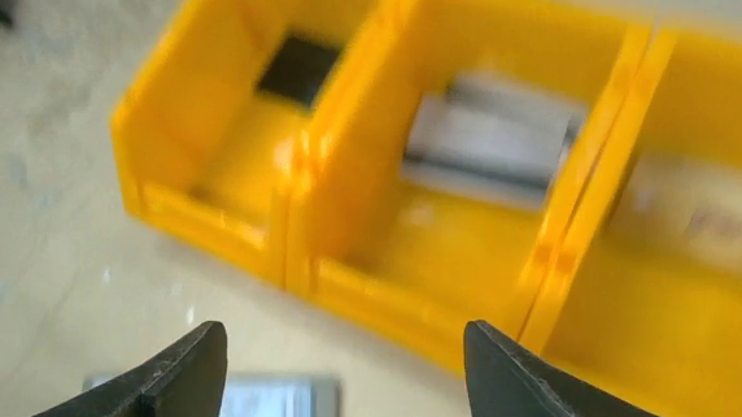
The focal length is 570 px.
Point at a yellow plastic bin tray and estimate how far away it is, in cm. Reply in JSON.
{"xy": [418, 259], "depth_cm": 32.4}
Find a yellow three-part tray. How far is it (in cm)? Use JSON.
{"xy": [257, 174], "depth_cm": 36.8}
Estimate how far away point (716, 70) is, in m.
0.243
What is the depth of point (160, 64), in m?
0.318
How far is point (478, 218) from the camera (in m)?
0.323
